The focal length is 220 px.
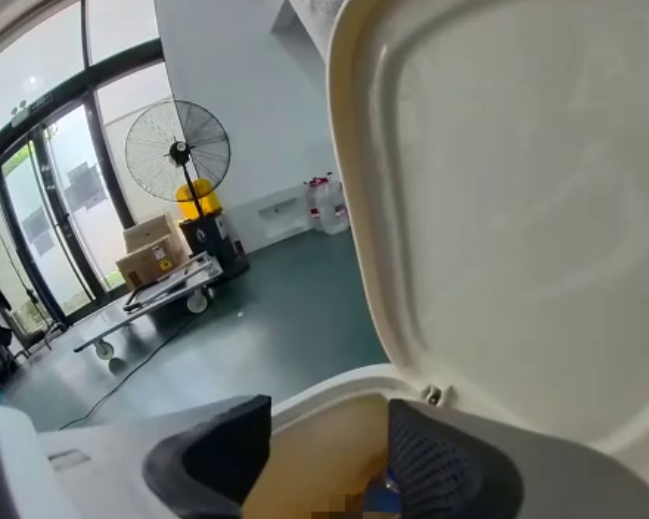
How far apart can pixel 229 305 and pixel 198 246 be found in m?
1.078

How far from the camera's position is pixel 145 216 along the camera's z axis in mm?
2253

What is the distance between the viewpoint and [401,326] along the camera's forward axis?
147 mm

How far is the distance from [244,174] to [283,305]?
181.1 cm

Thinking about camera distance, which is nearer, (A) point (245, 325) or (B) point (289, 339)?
(B) point (289, 339)

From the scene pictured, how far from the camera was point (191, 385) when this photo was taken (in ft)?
2.440

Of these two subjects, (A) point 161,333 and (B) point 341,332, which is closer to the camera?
(B) point 341,332

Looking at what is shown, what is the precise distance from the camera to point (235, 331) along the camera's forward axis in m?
1.059

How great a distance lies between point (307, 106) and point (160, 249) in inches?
88.39

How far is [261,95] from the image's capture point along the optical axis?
223.3 cm

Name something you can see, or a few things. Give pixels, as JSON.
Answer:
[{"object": "raised lid", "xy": [564, 195]}]

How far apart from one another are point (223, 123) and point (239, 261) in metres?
1.524

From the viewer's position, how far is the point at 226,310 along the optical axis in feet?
4.214

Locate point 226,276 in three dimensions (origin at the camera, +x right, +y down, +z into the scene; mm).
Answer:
(-837, 132, 1816)

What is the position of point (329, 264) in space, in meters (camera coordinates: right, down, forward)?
(0.036, 0.035, 1.577)

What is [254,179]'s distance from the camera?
2423mm

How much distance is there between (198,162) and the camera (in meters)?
2.095

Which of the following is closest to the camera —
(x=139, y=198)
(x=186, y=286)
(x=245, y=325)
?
(x=245, y=325)
